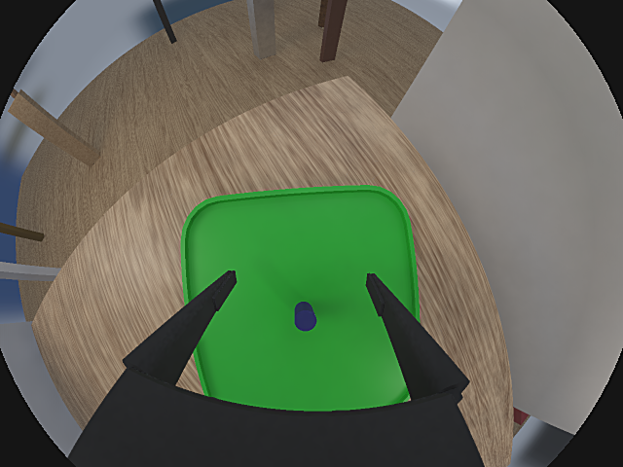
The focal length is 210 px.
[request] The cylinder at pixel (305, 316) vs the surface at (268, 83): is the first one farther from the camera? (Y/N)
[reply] N
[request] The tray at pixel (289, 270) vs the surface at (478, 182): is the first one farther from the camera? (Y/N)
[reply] N
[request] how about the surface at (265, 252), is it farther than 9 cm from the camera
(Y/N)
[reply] Y
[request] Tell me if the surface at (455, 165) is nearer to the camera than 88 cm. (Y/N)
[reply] Y
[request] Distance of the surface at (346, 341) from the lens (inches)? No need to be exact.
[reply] About 8 in from the camera.
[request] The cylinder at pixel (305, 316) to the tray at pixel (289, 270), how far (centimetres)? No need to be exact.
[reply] Straight line: 6 cm.
